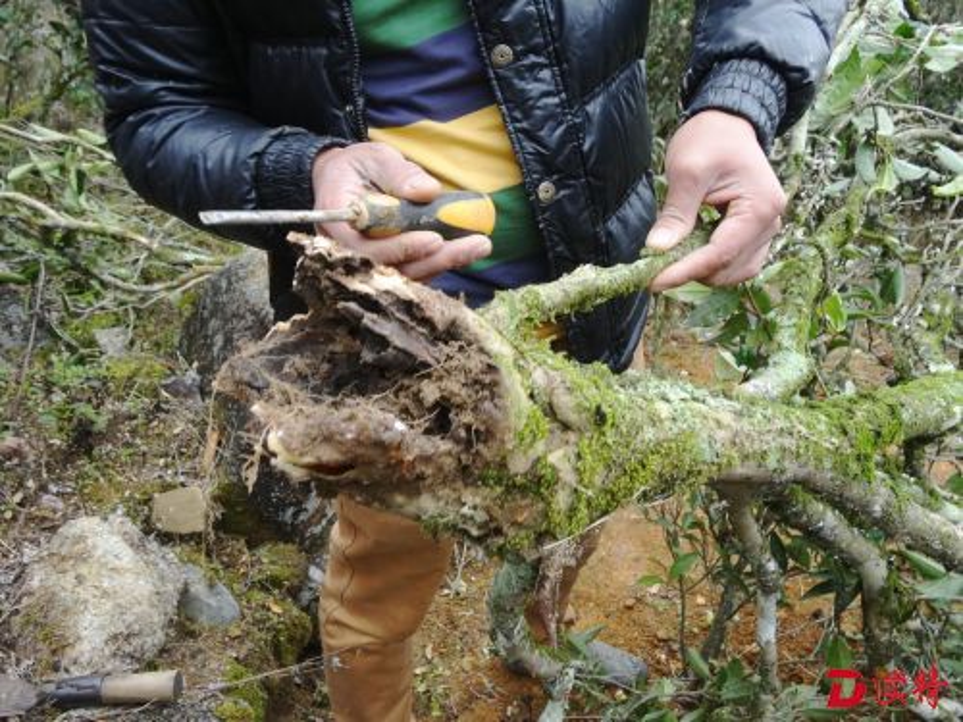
Prompt: Now find how far the root stub at pixel [366, 384] is from the rock at pixel [97, 599].
(A) 1.383 m
(B) 0.947 m
Response: B

Prompt: Determine whether the mossy branch at pixel [580, 289] is positioned farther from the camera than the tool blade at pixel [276, 216].
(A) Yes
(B) No
Response: A

Prompt: Is distance camera to the root stub at pixel [366, 384] smaller than 0.44 m?
(A) No
(B) Yes
Response: A

Prompt: ok so the rock at pixel [97, 599] and the surface at [318, 339], which one is further away from the camera in this shot
(A) the surface at [318, 339]
(B) the rock at pixel [97, 599]
Response: B

Prompt: what depth is the surface at [428, 361] at
(A) 0.983 m
(B) 0.554 m
Response: A

Prompt: depth of the surface at [784, 459]
(A) 1.181 m
(B) 0.276 m
(C) 0.571 m
(D) 0.133 m
Response: A

